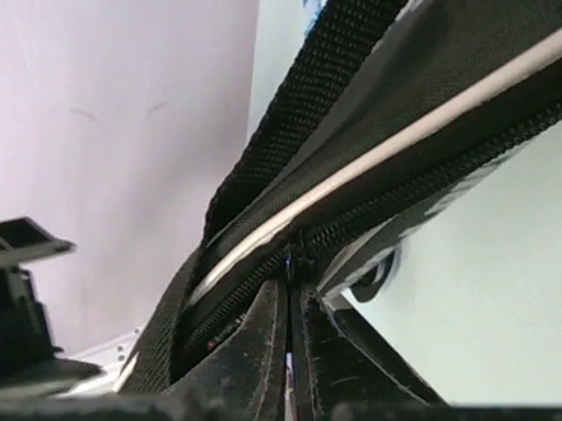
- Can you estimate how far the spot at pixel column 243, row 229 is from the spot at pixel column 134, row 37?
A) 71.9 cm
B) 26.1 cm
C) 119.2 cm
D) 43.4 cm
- A)
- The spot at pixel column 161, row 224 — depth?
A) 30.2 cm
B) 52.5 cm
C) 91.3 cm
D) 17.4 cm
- C)
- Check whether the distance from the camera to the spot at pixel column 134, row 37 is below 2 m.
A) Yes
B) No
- A)
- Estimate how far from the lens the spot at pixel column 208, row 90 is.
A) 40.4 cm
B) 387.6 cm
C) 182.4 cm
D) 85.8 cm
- D)
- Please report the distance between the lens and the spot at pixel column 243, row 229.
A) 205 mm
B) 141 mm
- B)
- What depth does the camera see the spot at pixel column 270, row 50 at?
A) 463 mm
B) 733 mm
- B)
